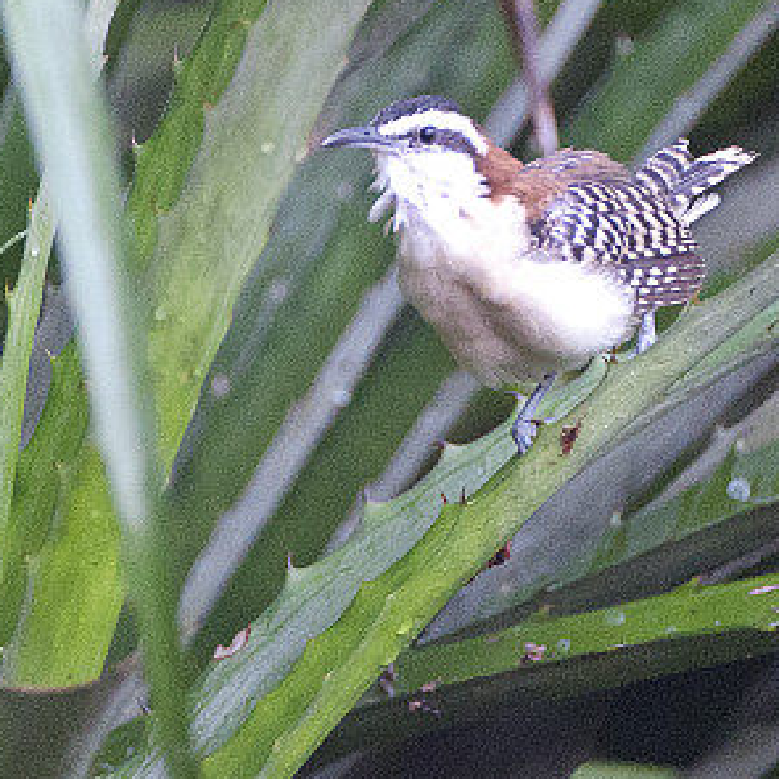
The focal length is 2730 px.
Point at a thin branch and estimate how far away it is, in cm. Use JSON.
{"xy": [526, 35], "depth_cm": 87.4}
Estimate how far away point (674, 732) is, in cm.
89.7
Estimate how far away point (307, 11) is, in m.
0.569
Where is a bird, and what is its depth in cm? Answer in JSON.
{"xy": [532, 244], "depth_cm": 87.9}
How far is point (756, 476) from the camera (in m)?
0.747
